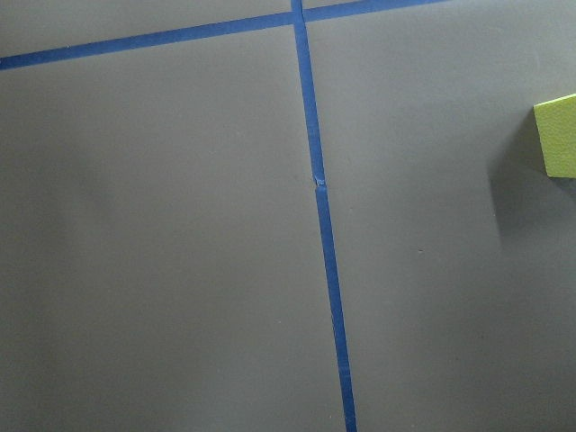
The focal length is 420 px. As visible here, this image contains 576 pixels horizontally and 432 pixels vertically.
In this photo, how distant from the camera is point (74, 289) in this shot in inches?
14.16

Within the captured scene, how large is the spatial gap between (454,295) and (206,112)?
258 mm

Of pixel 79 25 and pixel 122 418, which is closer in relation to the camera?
pixel 79 25

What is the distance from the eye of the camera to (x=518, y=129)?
34.0 cm

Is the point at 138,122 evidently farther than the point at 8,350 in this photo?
No

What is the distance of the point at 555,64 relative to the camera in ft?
1.09

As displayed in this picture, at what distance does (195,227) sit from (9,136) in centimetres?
17.0

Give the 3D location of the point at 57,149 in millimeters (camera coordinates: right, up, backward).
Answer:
(-191, 57, -346)

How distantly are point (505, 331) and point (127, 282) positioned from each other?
1.075ft

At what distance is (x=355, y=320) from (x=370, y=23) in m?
0.24

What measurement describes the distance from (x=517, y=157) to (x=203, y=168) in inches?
10.14

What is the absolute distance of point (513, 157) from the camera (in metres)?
0.34

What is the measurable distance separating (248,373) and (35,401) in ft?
0.64

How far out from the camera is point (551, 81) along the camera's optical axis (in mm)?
335

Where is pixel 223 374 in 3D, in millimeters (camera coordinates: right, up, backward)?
(-57, -137, -367)

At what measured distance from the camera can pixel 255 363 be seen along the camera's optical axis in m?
0.37

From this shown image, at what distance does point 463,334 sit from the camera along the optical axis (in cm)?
36.1

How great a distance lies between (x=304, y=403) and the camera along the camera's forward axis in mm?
369

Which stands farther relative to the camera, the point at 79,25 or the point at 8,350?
the point at 8,350

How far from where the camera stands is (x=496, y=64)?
0.33 metres

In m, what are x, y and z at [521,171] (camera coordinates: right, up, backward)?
(0.192, 0.039, -0.344)
